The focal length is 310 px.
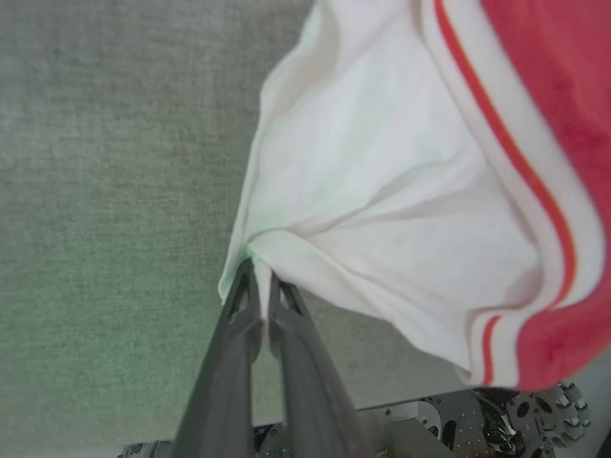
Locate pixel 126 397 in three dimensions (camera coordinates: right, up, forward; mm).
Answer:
(-60, -57, 99)

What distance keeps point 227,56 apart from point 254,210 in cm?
4.1

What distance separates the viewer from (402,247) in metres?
0.10

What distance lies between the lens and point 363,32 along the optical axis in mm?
80

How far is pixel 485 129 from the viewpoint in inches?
4.11

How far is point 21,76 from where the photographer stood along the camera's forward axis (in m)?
0.07

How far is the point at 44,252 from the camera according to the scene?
0.08 metres

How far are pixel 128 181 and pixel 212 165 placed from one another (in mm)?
23

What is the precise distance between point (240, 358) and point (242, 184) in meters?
0.05

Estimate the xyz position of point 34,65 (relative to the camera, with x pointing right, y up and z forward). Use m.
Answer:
(-0.066, 0.040, 0.066)

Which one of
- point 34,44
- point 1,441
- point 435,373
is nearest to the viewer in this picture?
point 34,44

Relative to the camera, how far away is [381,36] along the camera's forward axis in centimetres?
8.3

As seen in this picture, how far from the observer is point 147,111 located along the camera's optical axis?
7.5 cm

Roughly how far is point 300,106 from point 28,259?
8.8 centimetres

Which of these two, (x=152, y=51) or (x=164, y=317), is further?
(x=164, y=317)

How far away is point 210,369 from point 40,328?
67 mm

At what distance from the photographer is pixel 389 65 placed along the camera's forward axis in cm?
8.6

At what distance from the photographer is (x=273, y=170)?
84 millimetres

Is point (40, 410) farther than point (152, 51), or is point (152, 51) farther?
point (40, 410)

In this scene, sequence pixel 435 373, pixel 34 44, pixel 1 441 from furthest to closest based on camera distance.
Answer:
pixel 435 373 → pixel 1 441 → pixel 34 44

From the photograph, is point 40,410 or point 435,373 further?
point 435,373

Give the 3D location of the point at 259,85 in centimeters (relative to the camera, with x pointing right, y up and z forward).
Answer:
(-1.2, 3.8, 8.0)

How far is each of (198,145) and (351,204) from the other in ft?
0.15
